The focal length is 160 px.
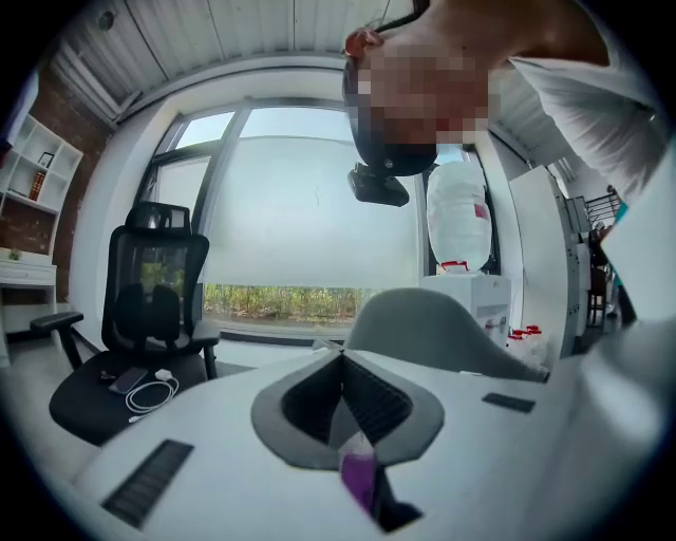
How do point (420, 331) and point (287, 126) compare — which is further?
point (287, 126)

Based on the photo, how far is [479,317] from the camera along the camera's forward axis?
0.395 meters

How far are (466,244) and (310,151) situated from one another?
125.0 centimetres

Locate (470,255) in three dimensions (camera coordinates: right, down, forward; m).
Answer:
(0.503, -0.061, 0.499)

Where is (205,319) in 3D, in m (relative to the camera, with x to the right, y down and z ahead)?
(-0.962, 0.354, 0.940)

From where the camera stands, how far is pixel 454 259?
531 millimetres

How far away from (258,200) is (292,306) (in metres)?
0.796

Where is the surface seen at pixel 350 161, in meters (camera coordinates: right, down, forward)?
(0.100, -0.873, 1.113)

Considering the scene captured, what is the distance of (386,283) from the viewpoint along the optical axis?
108.1 cm

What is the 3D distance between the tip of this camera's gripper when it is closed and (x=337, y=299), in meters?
0.962

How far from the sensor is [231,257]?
0.979m

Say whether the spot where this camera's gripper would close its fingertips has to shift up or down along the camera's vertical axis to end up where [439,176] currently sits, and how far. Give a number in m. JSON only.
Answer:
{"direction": "up", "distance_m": 0.442}

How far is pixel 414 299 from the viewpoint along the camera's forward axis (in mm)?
317

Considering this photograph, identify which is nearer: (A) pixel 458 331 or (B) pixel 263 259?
(A) pixel 458 331

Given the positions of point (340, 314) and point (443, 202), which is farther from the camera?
point (340, 314)

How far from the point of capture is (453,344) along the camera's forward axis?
282 millimetres

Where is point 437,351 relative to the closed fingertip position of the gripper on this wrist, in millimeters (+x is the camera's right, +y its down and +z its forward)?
(202, 115, 171)

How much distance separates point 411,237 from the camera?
1124mm

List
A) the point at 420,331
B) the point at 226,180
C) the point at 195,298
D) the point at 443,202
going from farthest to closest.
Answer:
the point at 226,180 > the point at 195,298 > the point at 443,202 > the point at 420,331

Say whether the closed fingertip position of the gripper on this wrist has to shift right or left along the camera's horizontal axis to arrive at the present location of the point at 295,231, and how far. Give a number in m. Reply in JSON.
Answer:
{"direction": "left", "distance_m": 0.293}

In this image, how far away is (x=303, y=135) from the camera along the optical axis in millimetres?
1096

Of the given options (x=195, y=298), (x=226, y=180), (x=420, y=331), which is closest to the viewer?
(x=420, y=331)

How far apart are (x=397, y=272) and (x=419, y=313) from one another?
0.838 metres

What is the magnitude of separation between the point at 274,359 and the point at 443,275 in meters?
0.920

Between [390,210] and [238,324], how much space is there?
1.380m

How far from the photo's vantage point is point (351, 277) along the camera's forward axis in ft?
3.471

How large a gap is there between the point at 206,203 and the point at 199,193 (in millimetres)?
109
